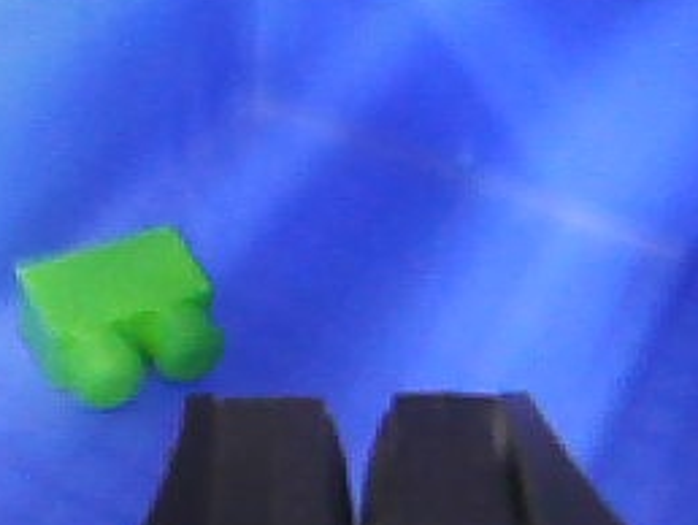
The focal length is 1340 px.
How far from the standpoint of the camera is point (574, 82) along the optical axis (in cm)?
56.7

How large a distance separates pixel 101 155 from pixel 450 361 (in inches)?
6.39

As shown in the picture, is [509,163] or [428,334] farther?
[509,163]

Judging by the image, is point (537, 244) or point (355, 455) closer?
point (355, 455)

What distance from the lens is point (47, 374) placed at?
1.621ft

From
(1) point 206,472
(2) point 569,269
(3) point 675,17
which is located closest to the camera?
(1) point 206,472

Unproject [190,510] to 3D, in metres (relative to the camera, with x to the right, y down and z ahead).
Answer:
(-0.011, 0.018, 0.100)

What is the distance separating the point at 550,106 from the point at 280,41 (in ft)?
0.43

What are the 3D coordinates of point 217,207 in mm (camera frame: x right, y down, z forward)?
(-57, -24, 593)

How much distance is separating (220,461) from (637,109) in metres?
0.48

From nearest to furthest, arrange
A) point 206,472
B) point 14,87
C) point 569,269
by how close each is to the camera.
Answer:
1. point 206,472
2. point 14,87
3. point 569,269

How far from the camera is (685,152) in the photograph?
1.851ft

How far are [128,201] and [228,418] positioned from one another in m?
0.48

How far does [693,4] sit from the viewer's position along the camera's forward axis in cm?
51.8

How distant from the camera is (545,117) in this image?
58.6 centimetres

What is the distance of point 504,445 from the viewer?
109mm

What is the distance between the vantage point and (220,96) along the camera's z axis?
2.022 ft

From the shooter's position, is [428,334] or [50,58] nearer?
[50,58]

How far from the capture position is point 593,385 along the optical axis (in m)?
0.53

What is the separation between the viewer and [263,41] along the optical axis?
2.045ft

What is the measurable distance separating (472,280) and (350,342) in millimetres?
64

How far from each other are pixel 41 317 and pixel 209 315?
0.06 m

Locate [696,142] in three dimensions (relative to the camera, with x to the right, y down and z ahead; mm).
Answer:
(144, -50, 558)
